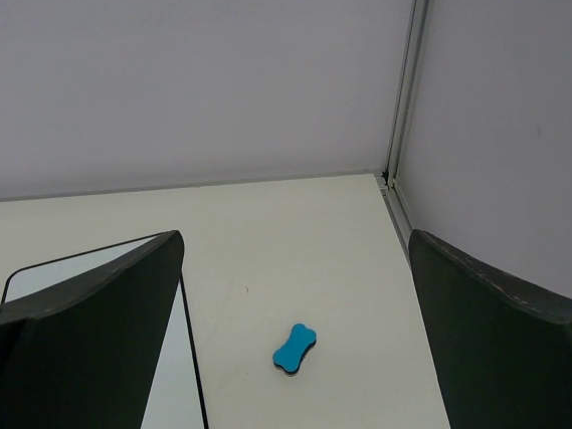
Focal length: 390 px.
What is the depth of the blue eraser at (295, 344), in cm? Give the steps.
True size ≈ 7.0 cm
Endpoints: (281, 368), (307, 327)
Apparent size = sqrt((307 - 281)^2 + (368 - 327)^2) = 49 px
Depth = focal length * true size / apparent size = 390 * 7.0 / 49 = 55.7 cm
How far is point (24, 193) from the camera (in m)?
0.878
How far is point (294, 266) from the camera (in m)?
0.708
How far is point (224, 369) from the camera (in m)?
0.570
